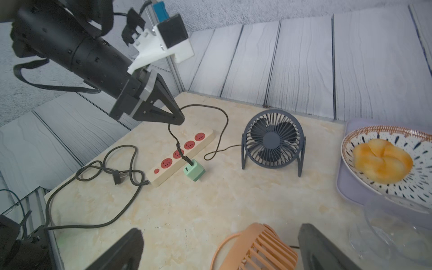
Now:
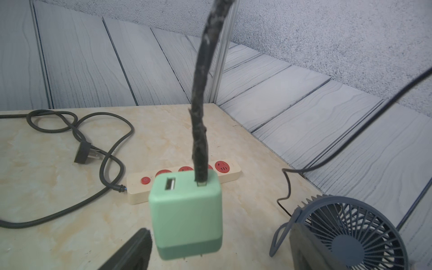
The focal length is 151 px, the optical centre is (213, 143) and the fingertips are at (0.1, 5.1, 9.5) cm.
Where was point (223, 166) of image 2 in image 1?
[200, 136]
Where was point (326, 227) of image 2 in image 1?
[259, 133]
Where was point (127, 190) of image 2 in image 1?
[150, 181]
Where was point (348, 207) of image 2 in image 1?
[268, 115]
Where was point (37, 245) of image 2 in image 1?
[123, 224]
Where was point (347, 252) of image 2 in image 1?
[271, 142]
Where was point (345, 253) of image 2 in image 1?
[270, 142]
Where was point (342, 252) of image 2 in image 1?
[268, 143]
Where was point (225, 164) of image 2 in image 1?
[201, 134]
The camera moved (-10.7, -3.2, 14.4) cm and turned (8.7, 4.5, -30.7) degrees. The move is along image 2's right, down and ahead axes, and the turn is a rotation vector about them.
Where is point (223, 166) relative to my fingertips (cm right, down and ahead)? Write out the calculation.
In image 1: (200, 136)
Lens distortion: small
Without the rotation = (200, 136) rotated by (-8.7, -4.5, 30.7) degrees = (188, 149)
Parallax in x = 188 - 223 = -35 px
Pixels from centre = 188 - 213 = -25 px
Depth = (focal length · move right - pixels from centre · move ahead) / parallax = (151 · (-10.7) - (-25) · 14.4) / (-35) = (-1615.7 - (-360)) / (-35) = -1255.7 / (-35) = 35.9 cm
Right of the camera ≈ 2.3 cm
Down from the camera ≈ 5.0 cm
From the fingertips = (right, down, depth) - fingertips = (2.3, 5.0, 35.9) - (0.1, 5.1, 9.5) = (2.2, -0.1, 26.4) cm
If I closed now, would that point be between the fingertips? no
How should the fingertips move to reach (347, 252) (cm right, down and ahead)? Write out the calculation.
In image 1: (271, 142)
Lens distortion: small
Without the rotation = (271, 142) rotated by (-8.7, -4.5, 30.7) degrees = (246, 191)
Parallax in x = 246 - 347 = -101 px
Pixels from centre = 246 - 213 = 33 px
Depth = (focal length · move right - pixels from centre · move ahead) / parallax = (151 · (-10.7) - 33 · 14.4) / (-101) = (-1615.7 - 475.2) / (-101) = -2090.9 / (-101) = 20.7 cm
Right of the camera ≈ 18.5 cm
Down from the camera ≈ 13.8 cm
From the fingertips = (right, down, depth) - fingertips = (18.5, 13.8, 20.7) - (0.1, 5.1, 9.5) = (18.4, 8.7, 11.2) cm
If I closed now, would that point be between the fingertips? no
